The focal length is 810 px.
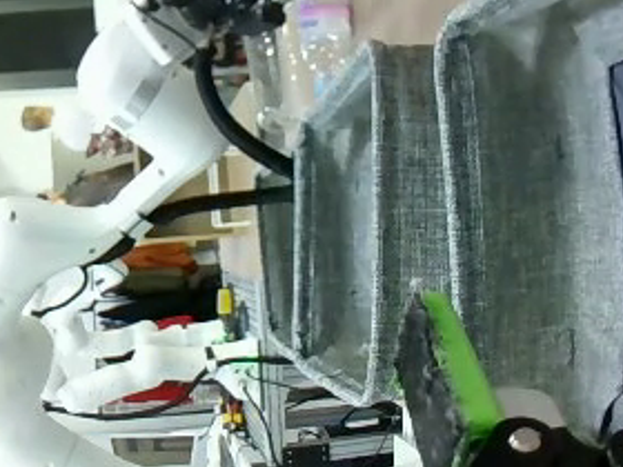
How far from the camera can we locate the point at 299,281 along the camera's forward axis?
72.7 centimetres

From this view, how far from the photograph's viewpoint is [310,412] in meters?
2.58

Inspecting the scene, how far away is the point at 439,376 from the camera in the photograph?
12.5cm

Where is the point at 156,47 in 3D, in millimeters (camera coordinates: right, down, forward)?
(-144, -175, 742)

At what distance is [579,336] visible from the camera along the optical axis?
0.42 m

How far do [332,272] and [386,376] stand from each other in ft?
0.94

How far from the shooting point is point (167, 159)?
827mm

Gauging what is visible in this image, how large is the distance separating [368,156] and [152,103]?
0.23 metres

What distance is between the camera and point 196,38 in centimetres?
74.9

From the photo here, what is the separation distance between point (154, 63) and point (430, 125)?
382mm

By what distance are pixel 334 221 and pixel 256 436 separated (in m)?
1.91

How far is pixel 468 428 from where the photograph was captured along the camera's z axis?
112 millimetres

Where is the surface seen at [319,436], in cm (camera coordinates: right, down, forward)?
(3.8, 64.7, 254.3)

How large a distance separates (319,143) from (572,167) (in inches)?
13.89

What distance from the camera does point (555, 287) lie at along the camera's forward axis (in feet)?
1.39

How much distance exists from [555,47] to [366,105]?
0.26 m

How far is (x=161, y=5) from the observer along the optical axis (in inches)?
28.97

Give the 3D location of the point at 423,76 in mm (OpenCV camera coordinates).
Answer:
(66, -89, 462)
